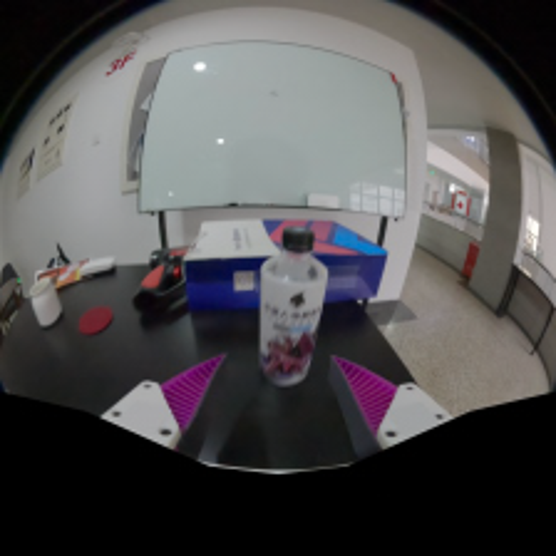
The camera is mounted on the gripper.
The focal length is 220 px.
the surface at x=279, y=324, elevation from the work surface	4.0 inches
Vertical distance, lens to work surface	9.5 inches
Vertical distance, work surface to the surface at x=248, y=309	0.0 inches
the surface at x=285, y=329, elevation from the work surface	3.9 inches
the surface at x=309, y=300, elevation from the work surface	5.2 inches
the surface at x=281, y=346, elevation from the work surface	2.9 inches
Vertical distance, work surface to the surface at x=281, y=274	6.0 inches
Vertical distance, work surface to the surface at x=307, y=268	6.2 inches
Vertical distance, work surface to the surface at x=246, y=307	0.0 inches
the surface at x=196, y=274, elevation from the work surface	2.7 inches
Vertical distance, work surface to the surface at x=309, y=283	5.9 inches
